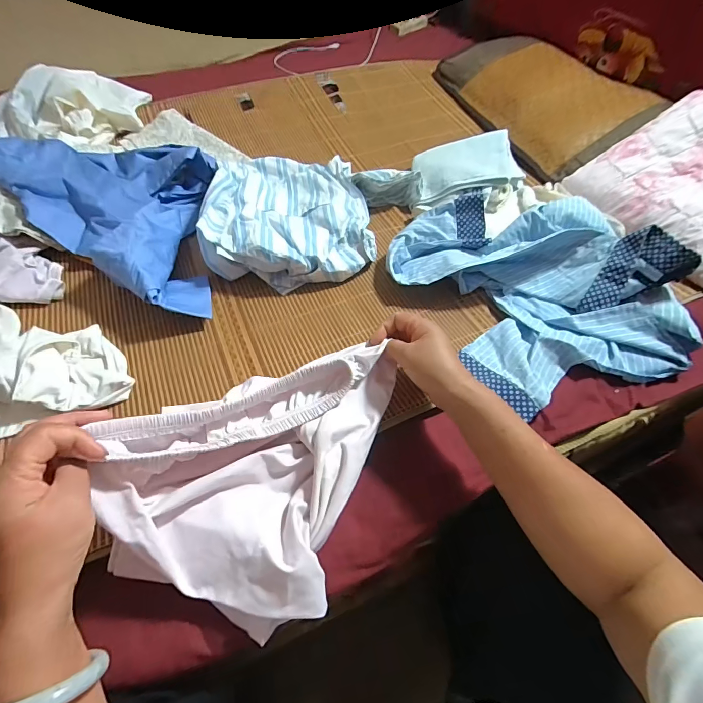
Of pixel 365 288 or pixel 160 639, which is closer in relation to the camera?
pixel 160 639

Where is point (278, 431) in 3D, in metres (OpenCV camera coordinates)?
(-0.077, 0.083, 0.402)

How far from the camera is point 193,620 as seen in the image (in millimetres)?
359

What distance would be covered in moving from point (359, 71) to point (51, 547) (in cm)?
118.6

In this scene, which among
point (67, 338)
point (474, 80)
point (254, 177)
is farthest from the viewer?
point (474, 80)

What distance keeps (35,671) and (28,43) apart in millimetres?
1492

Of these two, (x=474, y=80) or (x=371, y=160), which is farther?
(x=474, y=80)

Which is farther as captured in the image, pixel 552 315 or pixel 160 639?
pixel 552 315

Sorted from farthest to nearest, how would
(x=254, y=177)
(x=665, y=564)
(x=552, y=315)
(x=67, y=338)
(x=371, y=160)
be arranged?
(x=371, y=160), (x=254, y=177), (x=552, y=315), (x=67, y=338), (x=665, y=564)

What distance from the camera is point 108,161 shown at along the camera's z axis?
72.4 cm

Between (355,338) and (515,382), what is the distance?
0.736 ft

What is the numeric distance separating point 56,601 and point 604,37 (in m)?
1.42

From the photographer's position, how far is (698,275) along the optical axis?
24.40 inches

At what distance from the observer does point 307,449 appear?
41.7 cm

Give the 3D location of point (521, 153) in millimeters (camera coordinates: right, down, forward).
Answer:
(384, -445, 864)

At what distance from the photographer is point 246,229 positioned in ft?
1.89

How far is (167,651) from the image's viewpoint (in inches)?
13.88

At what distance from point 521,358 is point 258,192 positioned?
0.53 metres

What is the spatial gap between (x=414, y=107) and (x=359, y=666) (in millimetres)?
1193

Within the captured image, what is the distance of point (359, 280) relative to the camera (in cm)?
63.4

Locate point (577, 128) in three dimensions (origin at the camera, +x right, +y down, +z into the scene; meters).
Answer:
(0.485, -0.479, 0.823)

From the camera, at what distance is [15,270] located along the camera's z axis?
552 mm

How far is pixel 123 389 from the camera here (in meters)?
0.48
